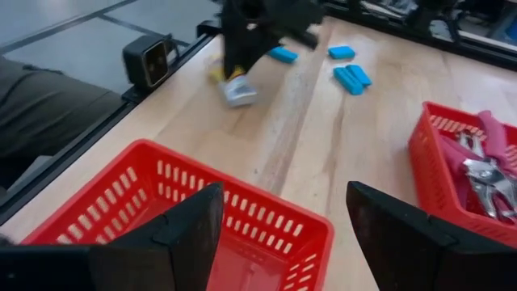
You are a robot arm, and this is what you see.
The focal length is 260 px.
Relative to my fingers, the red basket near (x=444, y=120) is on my right.
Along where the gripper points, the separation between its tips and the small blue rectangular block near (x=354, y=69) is 33.9 cm.
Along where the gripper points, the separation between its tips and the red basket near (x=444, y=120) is 19.5 cm.
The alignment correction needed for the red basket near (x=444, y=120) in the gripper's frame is 20.3 cm right and 2.1 cm down.
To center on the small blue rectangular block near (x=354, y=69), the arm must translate right.
